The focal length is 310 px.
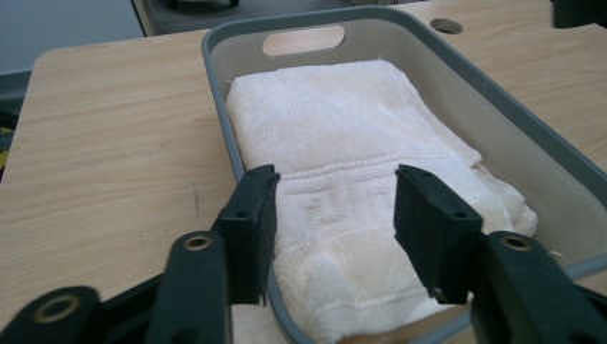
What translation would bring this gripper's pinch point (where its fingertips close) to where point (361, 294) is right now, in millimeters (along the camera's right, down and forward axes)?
(19, 53, 39)

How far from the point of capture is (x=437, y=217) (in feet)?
0.25

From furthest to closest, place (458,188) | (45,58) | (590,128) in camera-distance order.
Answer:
(45,58)
(590,128)
(458,188)

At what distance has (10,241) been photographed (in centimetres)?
22.8

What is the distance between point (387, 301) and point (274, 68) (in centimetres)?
23.4

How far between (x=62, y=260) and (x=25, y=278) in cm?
2.3

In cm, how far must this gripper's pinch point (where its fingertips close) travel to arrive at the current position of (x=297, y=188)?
7.2

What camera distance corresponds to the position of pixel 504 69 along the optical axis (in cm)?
40.1

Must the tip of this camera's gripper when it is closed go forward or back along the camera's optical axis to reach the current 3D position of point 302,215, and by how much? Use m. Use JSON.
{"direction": "forward", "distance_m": 0.063}

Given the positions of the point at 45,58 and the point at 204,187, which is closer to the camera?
the point at 204,187

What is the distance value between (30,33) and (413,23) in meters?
1.38

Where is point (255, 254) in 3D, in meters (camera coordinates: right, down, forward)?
(-0.012, 0.020, 0.074)

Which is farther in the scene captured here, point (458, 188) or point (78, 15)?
point (78, 15)

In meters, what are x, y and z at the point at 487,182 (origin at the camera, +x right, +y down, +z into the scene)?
(0.126, 0.007, 0.212)

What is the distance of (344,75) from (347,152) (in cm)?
10.2

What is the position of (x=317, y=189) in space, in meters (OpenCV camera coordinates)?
(0.008, 0.011, 0.187)

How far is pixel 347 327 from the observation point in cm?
13.9

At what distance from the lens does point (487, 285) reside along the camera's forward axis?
0.07 m

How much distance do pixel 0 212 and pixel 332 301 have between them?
271 millimetres

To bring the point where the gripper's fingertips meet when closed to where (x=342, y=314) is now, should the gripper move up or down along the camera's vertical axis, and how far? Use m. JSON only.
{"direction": "down", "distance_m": 0.058}

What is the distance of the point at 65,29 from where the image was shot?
3.656ft

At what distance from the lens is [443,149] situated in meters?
0.23

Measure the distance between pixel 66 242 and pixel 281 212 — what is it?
0.17 meters

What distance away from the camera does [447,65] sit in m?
0.26

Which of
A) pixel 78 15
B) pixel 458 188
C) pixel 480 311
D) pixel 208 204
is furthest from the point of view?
pixel 78 15

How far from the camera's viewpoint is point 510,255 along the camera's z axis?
0.204ft
